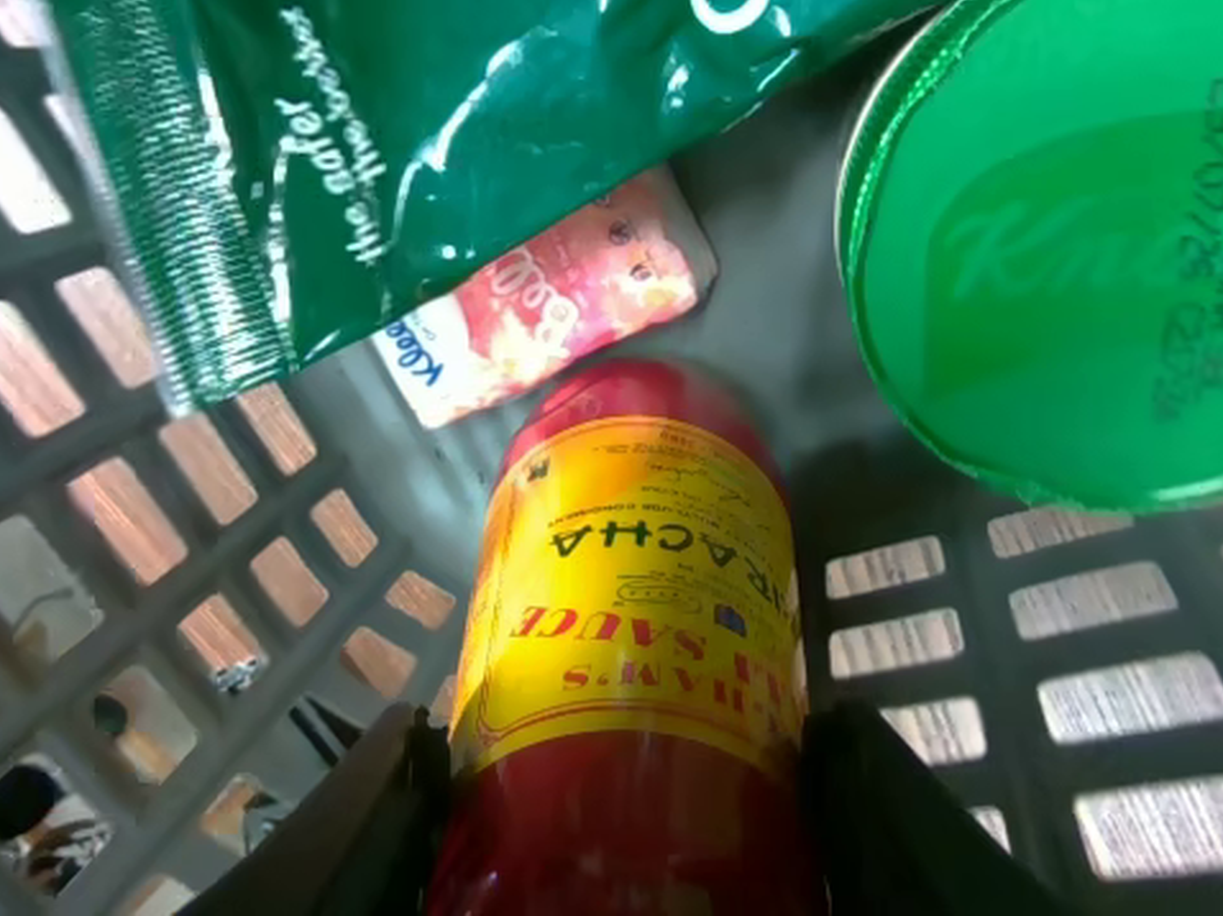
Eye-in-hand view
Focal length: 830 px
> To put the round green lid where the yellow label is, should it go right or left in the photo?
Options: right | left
left
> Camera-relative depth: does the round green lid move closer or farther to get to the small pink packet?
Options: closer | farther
farther
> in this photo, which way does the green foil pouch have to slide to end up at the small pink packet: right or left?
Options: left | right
right
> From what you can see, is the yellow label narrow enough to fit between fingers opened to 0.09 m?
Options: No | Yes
Yes
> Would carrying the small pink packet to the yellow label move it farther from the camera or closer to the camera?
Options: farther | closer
closer
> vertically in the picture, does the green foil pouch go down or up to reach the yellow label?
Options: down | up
down
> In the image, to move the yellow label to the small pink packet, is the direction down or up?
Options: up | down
up
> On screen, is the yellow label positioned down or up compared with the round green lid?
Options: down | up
down
